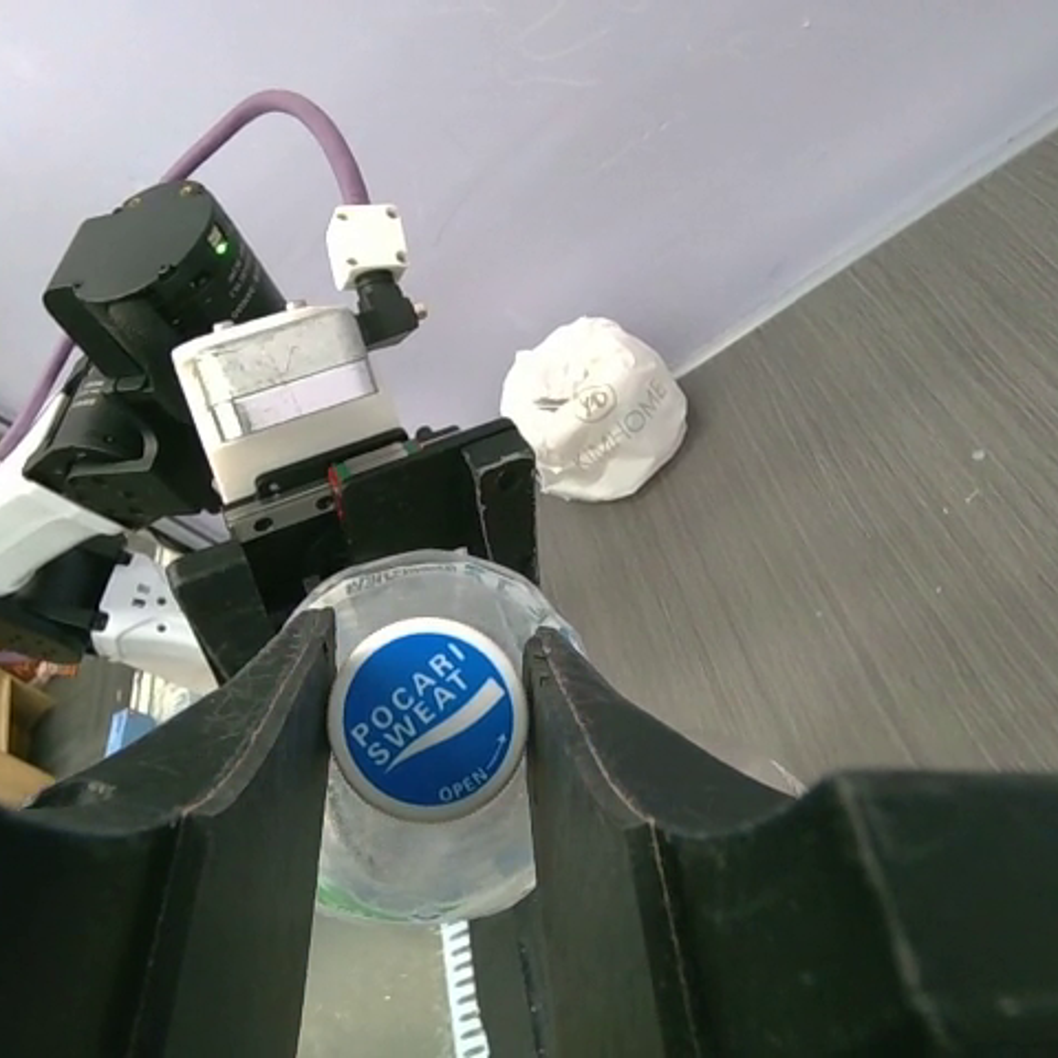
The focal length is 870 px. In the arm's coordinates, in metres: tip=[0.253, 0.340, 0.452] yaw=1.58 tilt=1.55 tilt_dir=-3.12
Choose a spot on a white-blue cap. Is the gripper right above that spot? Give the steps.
White-blue cap: at (426, 695)
Where the gripper would land: (430, 632)
Offset right in the picture ≈ 0.008 m
Offset up in the picture ≈ -0.018 m
Picture right, in the arm's axes = (cos(yaw), sin(yaw)) = (cos(1.58), sin(1.58)) = (-0.009, 1.000)
Picture up, in the arm's axes = (-sin(yaw), cos(yaw)) = (-1.000, -0.009)
Move = offset right * picture right + offset up * picture up = 0.008 * (-0.009, 1.000) + (-0.018) * (-1.000, -0.009) = (0.018, 0.008) m
Target = tip + move = (0.253, 0.340) + (0.018, 0.008) = (0.271, 0.348) m
Length of the move = sqrt(0.018^2 + 0.008^2) = 0.01970 m
Lined up (within 0.02 m)? 0.01970 < 0.02, so yes
